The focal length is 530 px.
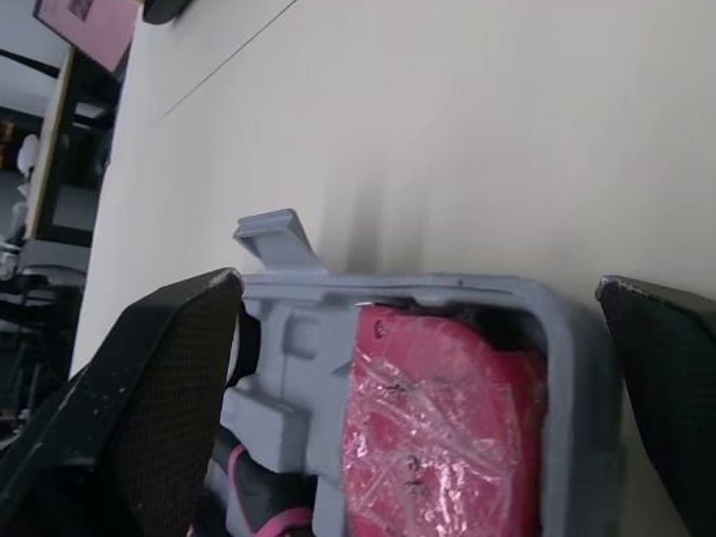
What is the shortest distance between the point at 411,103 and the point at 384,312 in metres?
0.070

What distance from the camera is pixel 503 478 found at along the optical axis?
0.277 ft

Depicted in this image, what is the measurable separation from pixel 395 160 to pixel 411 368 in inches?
2.74

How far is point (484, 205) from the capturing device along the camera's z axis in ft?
0.397

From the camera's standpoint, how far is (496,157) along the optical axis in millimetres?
121

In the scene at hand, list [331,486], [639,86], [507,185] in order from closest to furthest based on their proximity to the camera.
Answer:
[639,86], [507,185], [331,486]

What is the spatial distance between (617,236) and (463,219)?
40 mm

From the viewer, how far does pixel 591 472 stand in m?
0.083

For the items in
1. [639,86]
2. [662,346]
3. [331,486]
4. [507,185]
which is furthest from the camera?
[331,486]

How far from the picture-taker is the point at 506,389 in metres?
0.087

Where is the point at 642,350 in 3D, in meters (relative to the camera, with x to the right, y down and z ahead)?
(0.044, 0.013, 0.080)

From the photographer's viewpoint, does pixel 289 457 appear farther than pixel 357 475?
Yes

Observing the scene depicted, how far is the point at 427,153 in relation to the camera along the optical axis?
0.142m

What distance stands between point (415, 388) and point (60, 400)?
2.50 inches

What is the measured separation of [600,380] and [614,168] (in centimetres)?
3.9

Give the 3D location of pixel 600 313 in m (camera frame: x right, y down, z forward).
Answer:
(0.044, 0.008, 0.095)

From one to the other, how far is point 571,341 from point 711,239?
2.8 centimetres

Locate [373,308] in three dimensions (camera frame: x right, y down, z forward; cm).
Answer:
(0.3, 0.9, 11.7)

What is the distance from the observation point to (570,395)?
7.9 cm

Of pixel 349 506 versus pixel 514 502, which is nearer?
pixel 514 502

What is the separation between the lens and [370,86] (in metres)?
0.173

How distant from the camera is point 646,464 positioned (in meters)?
0.086
